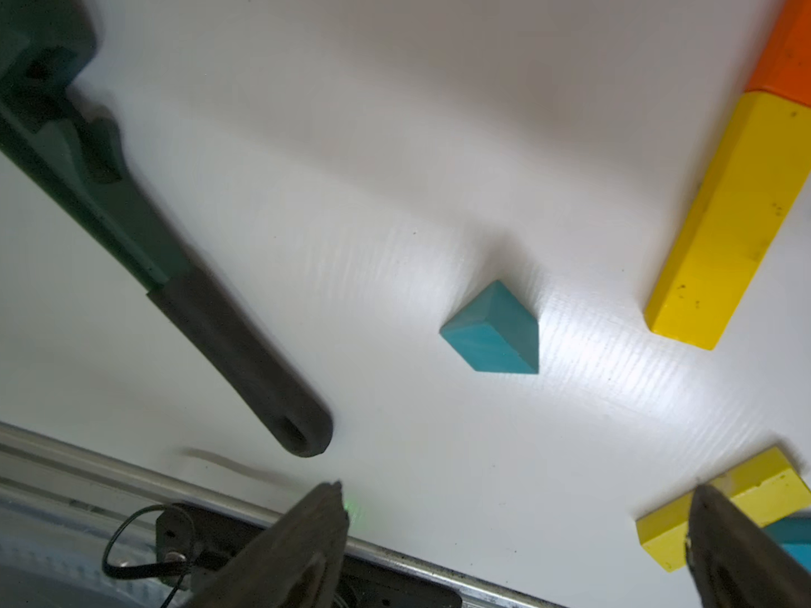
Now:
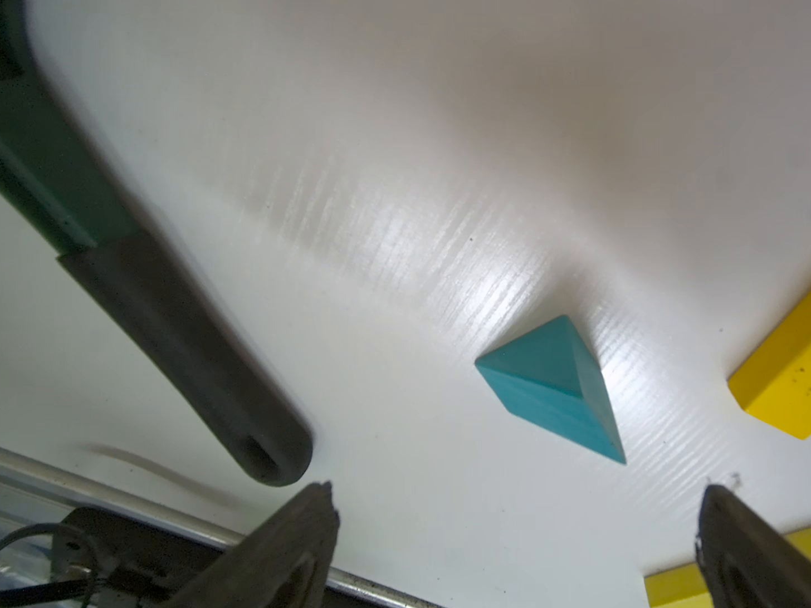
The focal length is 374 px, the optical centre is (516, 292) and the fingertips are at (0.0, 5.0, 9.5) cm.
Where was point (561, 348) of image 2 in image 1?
[498, 307]
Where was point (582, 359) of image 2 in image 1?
[518, 314]
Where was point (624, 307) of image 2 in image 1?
[542, 265]
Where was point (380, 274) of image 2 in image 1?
[358, 273]
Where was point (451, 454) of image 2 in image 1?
[439, 417]
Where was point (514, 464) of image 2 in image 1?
[490, 418]
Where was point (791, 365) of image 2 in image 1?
[673, 284]
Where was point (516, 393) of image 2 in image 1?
[475, 352]
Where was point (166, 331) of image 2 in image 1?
[217, 335]
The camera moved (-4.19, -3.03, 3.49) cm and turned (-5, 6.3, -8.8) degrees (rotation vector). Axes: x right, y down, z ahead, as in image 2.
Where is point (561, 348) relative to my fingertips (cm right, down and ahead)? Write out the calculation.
Match in image 1: (498, 307)
Lens distortion: small
Without the rotation = (498, 307) rotated by (5, -6.3, 8.8) degrees = (457, 268)
Shift in x = 457 - 561 = -104 px
Pixels from centre = 457 - 516 = -59 px
Depth = (focal length * move right - pixels from centre * move ahead) / shift = (374 * (-4.19) - (-59) * 3.49) / (-104) = (-1567.06 - (-205.91)) / (-104) = -1361.15 / (-104) = 13.1 cm
Right of the camera: about 1.6 cm
Down from the camera: about 1.8 cm
Offset = (right, down, depth) - fingertips = (1.6, 1.8, 13.1) - (0.0, 5.0, 9.5) = (1.6, -3.2, 3.6) cm
Is that point where the fingertips would close? no
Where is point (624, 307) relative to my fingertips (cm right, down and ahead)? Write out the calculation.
Match in image 1: (542, 265)
Lens distortion: small
Without the rotation = (542, 265) rotated by (5, -6.3, 8.8) degrees = (507, 233)
Shift in x = 507 - 624 = -117 px
Pixels from centre = 507 - 516 = -9 px
Depth = (focal length * move right - pixels from centre * move ahead) / shift = (374 * (-4.19) - (-9) * 3.49) / (-117) = (-1567.06 - (-31.41)) / (-117) = -1535.65 / (-117) = 13.1 cm
Right of the camera = (x - centre x) * depth / focal length = (624 - 516) * 13.1 / 374 = 3.8 cm
Down from the camera = (y - centre y) * depth / focal length = (307 - 292) * 13.1 / 374 = 0.5 cm
Offset = (right, down, depth) - fingertips = (3.8, 0.5, 13.1) - (0.0, 5.0, 9.5) = (3.8, -4.5, 3.6) cm
Is that point where the fingertips would close? no
